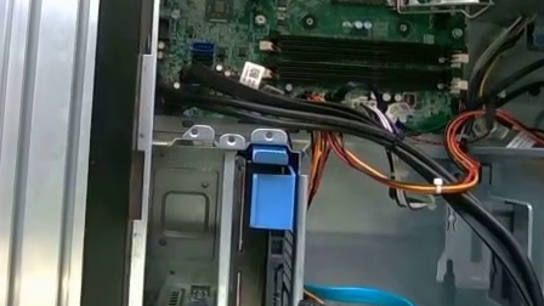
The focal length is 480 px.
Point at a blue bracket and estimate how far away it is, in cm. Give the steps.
Position in the image: (272, 196)
Endpoints: (272, 228), (274, 147)
Size in pixels = √((274 - 272)² + (228 - 147)²) = 81 px
Physical size ≈ 3.9 cm
Distance from the camera = focal length × physical size / size in pixels = 480 × 3.9 / 81 = 23.1 cm
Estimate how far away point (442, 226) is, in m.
0.335
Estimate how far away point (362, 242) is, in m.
0.390
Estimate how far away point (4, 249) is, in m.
0.382
